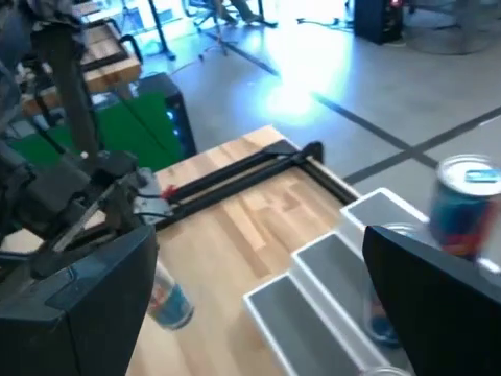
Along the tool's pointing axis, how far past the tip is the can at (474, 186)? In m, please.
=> The can at (474, 186) is 0.157 m ahead.
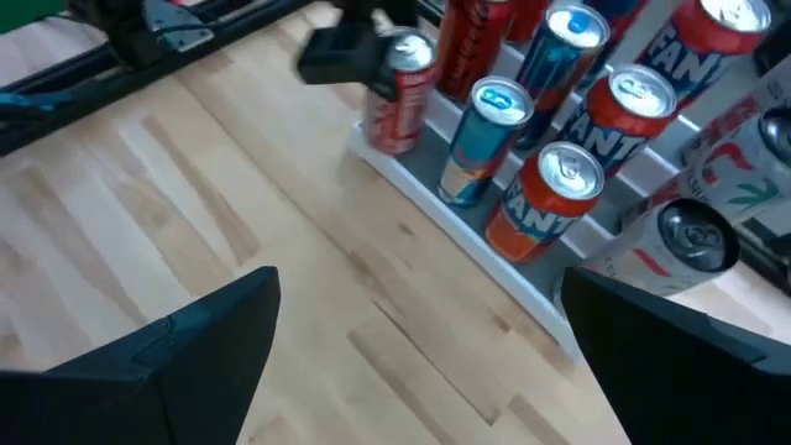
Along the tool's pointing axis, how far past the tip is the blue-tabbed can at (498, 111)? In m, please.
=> The blue-tabbed can at (498, 111) is 0.234 m ahead.
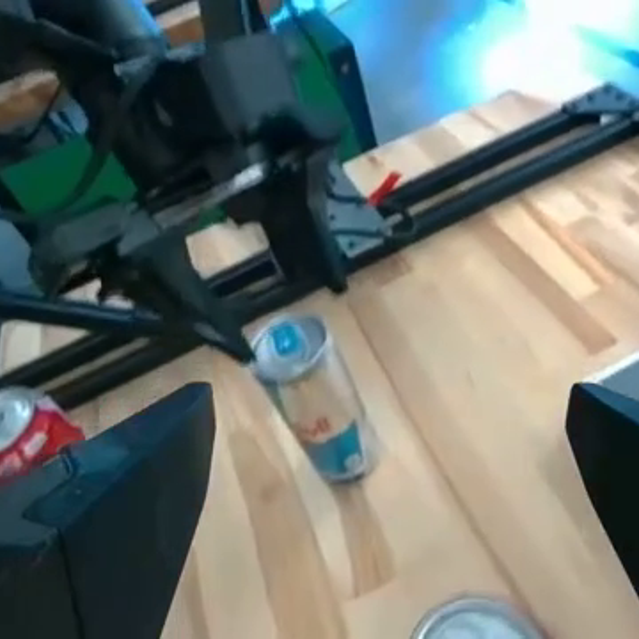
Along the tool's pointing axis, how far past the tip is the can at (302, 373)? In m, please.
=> The can at (302, 373) is 0.202 m ahead.
